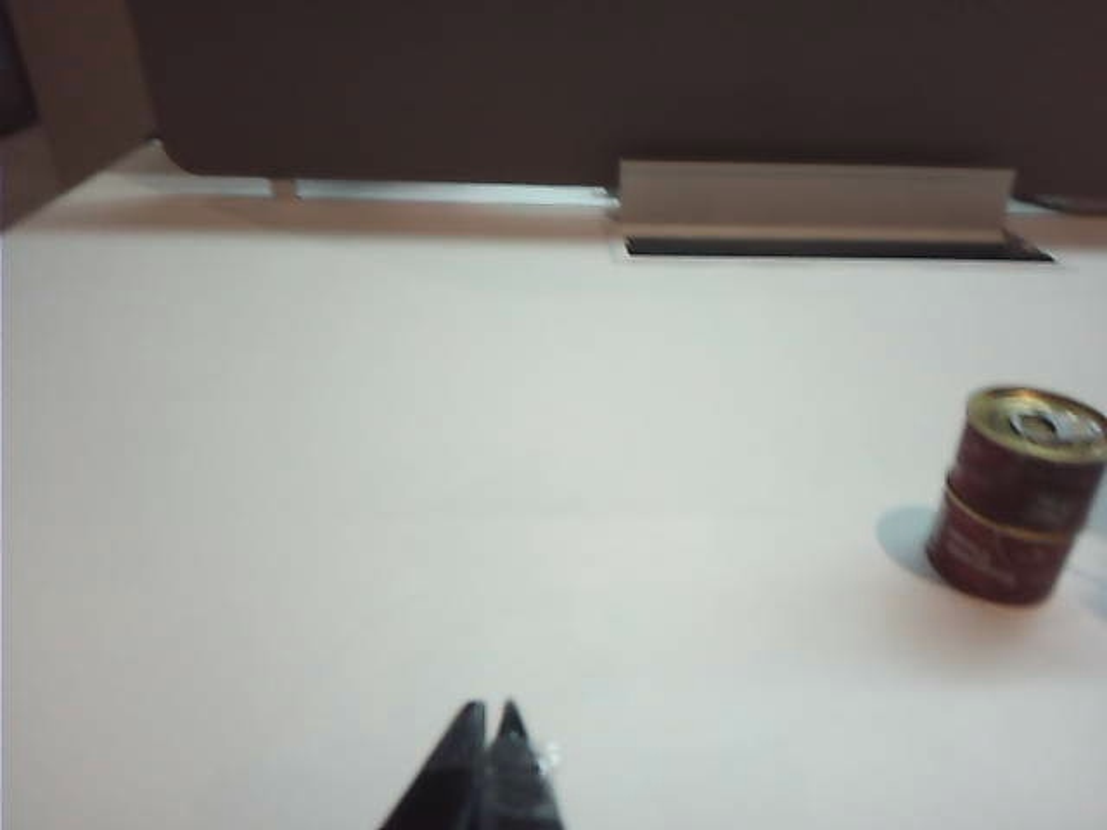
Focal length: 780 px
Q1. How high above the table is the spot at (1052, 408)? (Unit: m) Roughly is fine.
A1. 0.07 meters

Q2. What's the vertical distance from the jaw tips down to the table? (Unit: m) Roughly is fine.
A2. 0.15 meters

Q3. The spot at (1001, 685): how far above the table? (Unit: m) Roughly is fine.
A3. 0.00 meters

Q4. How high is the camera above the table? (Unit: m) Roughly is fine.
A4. 0.23 meters

